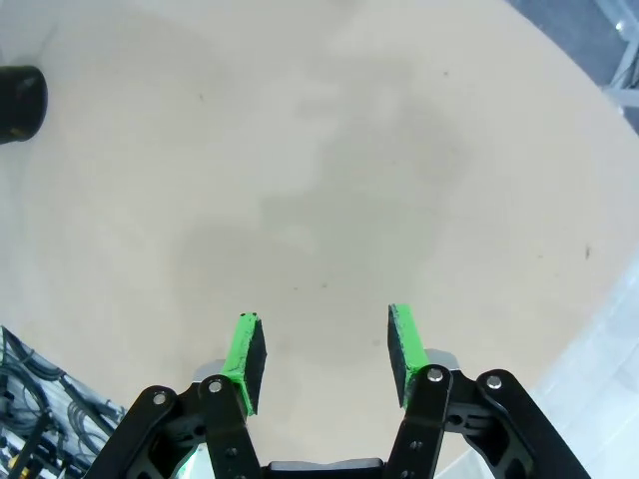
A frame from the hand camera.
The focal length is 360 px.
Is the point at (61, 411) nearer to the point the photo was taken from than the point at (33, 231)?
no

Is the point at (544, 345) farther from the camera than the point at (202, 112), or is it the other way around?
the point at (544, 345)

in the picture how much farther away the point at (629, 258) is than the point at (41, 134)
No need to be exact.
around 2 in

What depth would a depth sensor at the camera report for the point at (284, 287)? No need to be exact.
around 13 in

